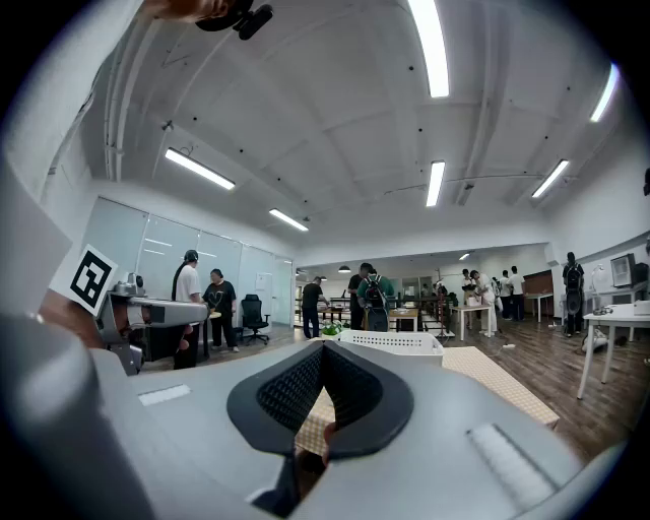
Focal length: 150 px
Prompt: Please tell me the depth of the basket @ (391, 343) as seen from the camera. Tell me briefly.
Response: The basket @ (391, 343) lies at roughly 0.53 m from the camera.

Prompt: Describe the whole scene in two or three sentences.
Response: A wide, fisheye view looks out over a grey gripper with black textured jaws into a large white room with a wood-look floor and long ceiling lights. Several people stand around the room near tables and glass panels, and one of them wears a backpack. A white basket sits just beyond the gripper, and a black-and-white square marker is on the left.

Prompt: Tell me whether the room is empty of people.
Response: No, several people are there.

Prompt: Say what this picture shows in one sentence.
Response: It shows a fisheye view past a grey and black gripper into a bright, white workspace where several people are standing among tables and equipment.

Prompt: Need the farther of the surface at (399, 228) and the surface at (273, 229) from the camera. Use a full sentence.
Response: Ranking the surface at (399, 228) and the surface at (273, 229) by depth, the farther comes out as the surface at (273, 229).

